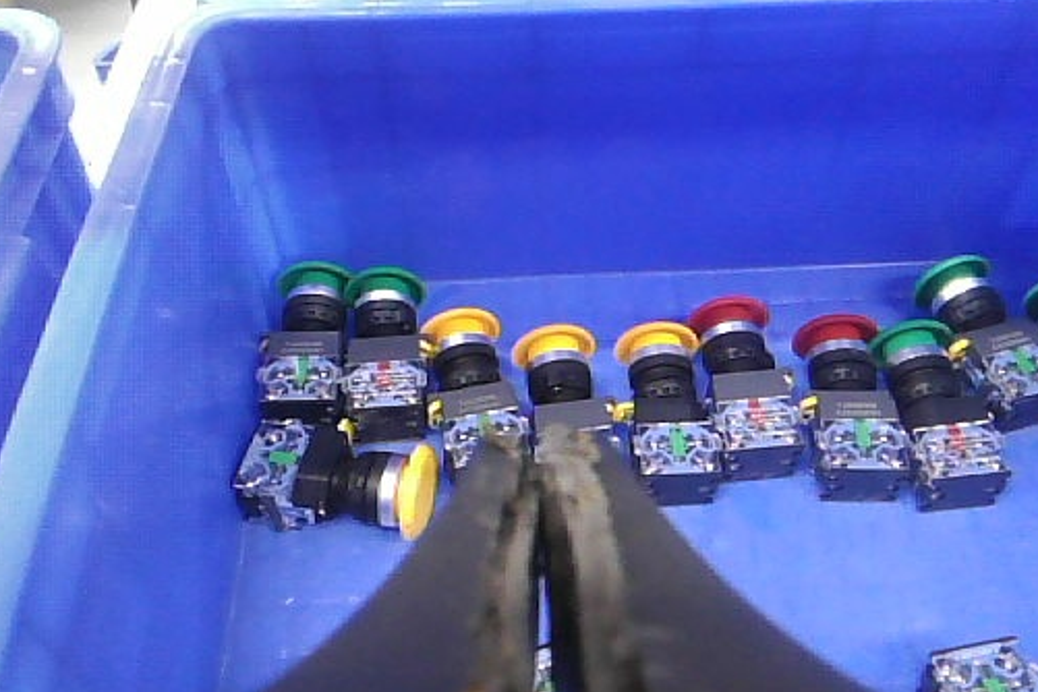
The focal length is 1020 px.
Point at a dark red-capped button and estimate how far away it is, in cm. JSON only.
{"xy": [831, 326], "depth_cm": 45.7}
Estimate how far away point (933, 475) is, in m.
0.412
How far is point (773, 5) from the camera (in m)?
0.408
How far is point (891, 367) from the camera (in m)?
0.450
